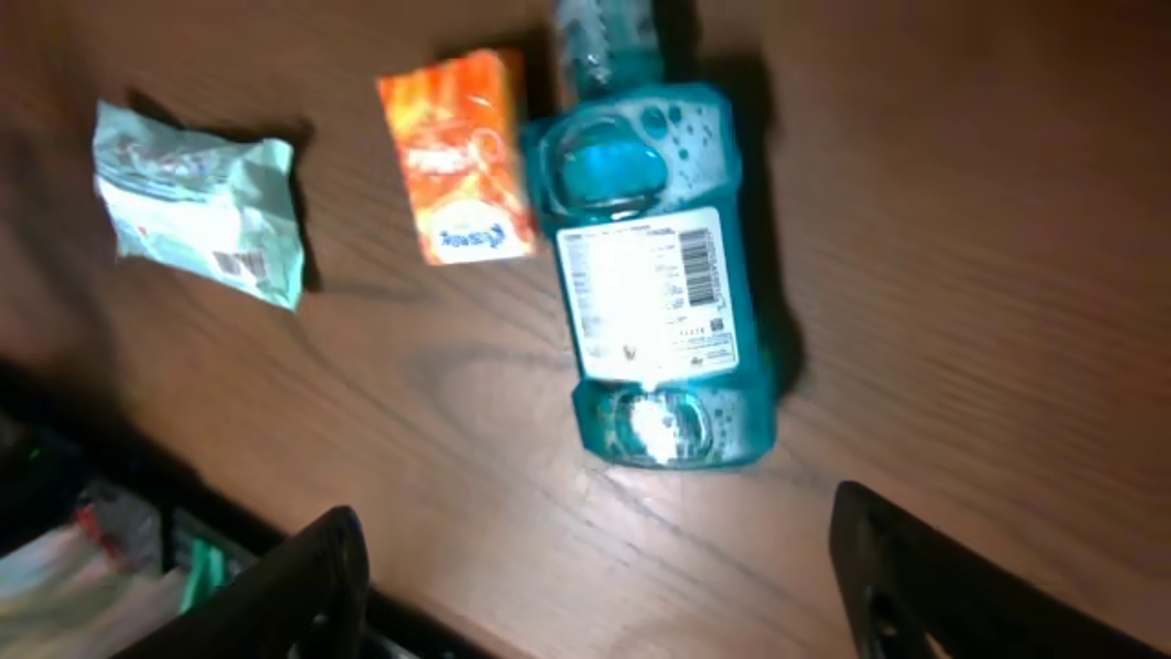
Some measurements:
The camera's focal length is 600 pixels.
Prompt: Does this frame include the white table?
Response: No.

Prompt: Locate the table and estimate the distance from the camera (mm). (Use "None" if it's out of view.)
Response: <952, 220>, 190mm

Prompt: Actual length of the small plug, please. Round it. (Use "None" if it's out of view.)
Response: None

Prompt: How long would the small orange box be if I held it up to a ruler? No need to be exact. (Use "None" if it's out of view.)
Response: 72mm.

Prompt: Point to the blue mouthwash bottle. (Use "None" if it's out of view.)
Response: <650, 295>

